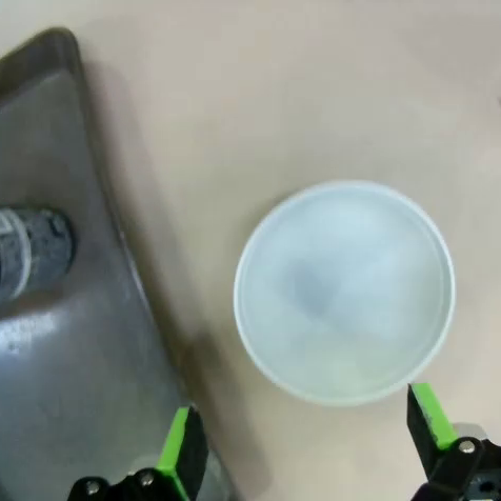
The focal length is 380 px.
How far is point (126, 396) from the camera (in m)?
0.239
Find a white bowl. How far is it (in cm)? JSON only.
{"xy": [343, 289], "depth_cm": 23.3}
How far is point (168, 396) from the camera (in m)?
0.239
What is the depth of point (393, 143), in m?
0.222
